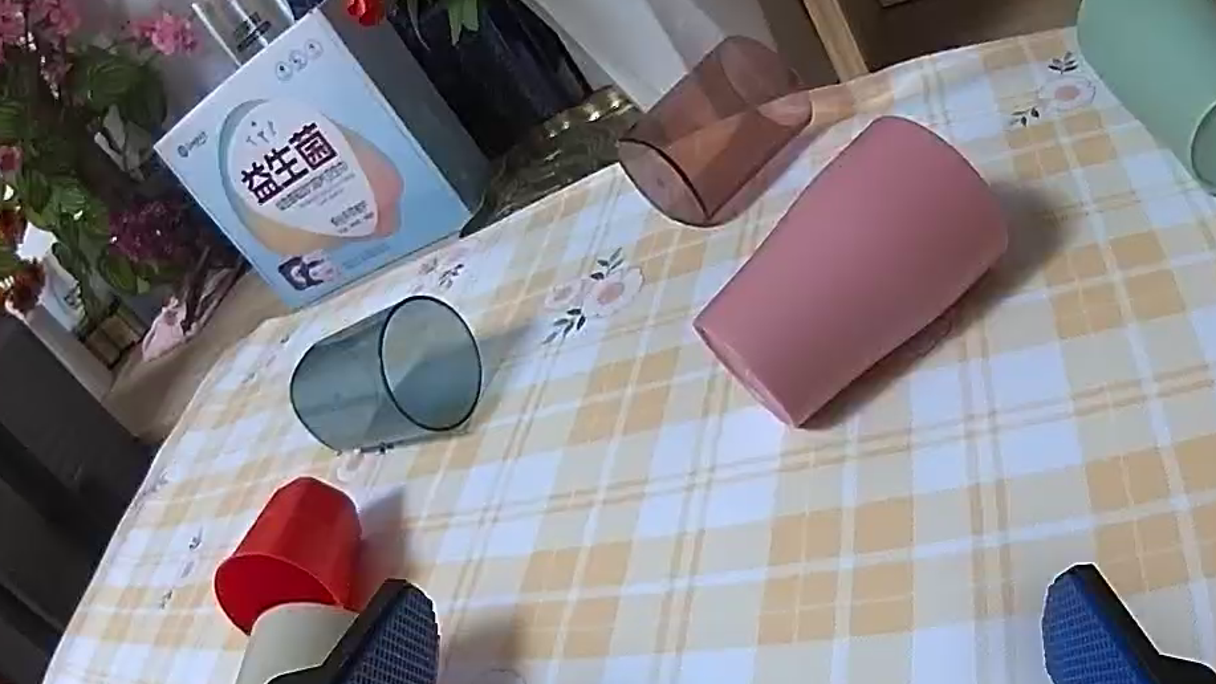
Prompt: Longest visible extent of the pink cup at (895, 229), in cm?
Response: 10.9 centimetres

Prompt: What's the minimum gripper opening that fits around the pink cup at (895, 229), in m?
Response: 0.063 metres

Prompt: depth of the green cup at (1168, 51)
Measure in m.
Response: 0.276 metres

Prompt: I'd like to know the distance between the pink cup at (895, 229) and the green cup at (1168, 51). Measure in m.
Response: 0.144 metres

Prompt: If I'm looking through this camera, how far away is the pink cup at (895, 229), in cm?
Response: 27.1 centimetres

